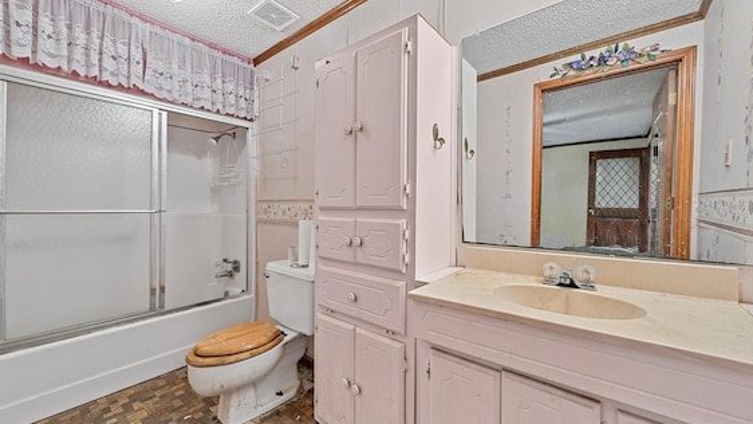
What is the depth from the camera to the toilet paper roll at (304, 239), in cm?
189.8
